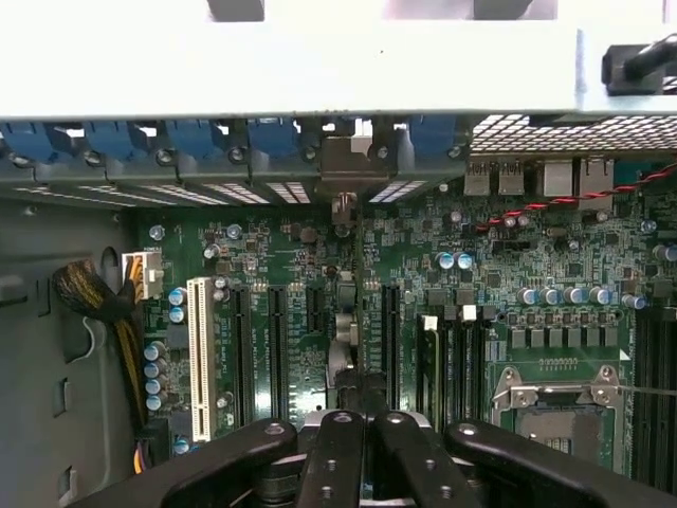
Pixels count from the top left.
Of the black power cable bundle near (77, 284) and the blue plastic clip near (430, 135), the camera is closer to the blue plastic clip.
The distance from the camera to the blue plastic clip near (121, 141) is 0.105 meters.
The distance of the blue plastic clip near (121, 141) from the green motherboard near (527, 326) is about 0.215 meters.
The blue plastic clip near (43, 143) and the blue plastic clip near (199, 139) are 0.040 meters apart.
